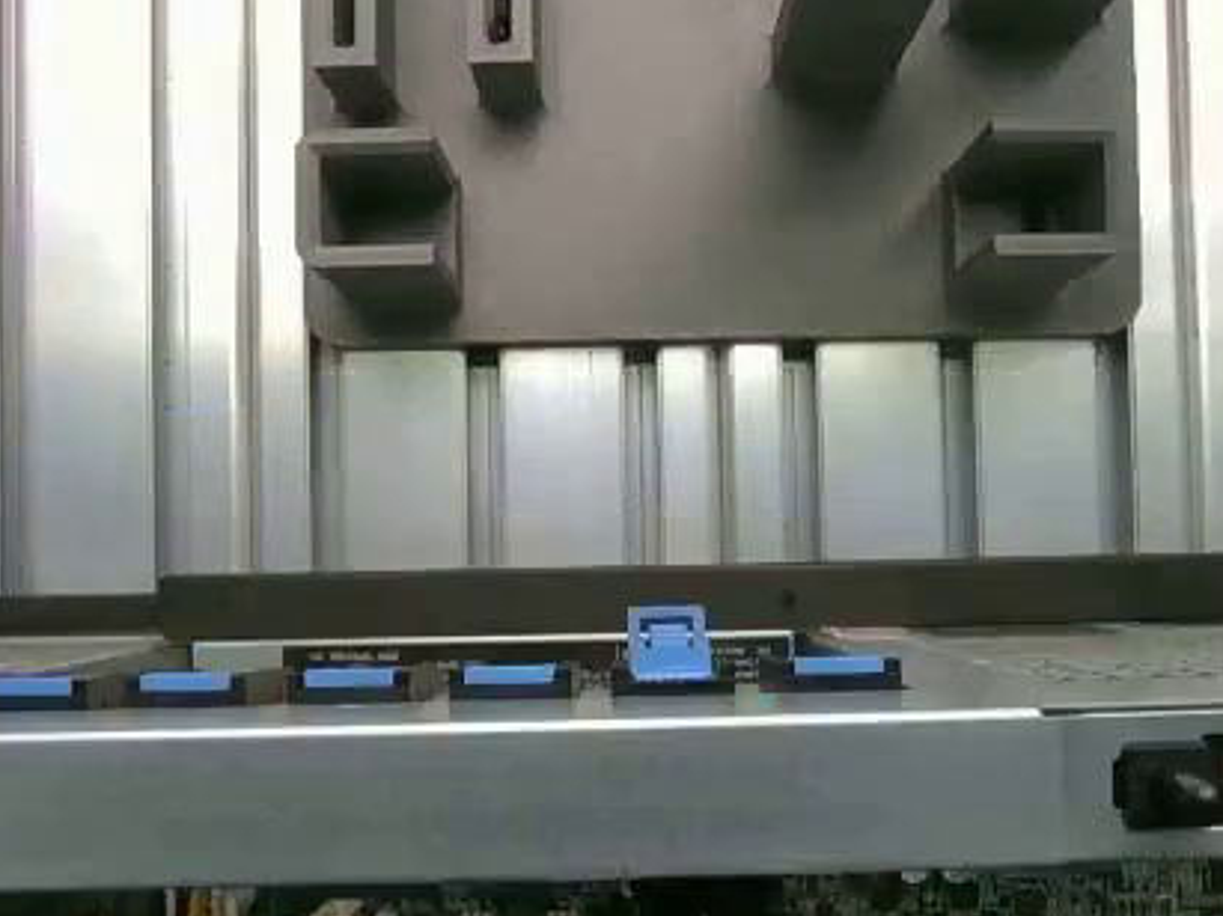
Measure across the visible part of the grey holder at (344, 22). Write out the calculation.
Actual size ≈ 2.0 cm
Edges: (310, 23), (394, 21)
Size in the image = √((394 − 310)² + (23 − 21)²) = 84 px
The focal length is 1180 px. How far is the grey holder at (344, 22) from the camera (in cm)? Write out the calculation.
Depth = focal length × actual size / size in the image = 1180 × 2.0 / 84 = 28.1 cm
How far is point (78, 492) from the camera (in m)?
0.297
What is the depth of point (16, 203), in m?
0.300
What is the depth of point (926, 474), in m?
0.298
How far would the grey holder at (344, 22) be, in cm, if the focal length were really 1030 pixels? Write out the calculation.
Depth = focal length × actual size / size in the image = 1030 × 2.0 / 84 = 24.5 cm
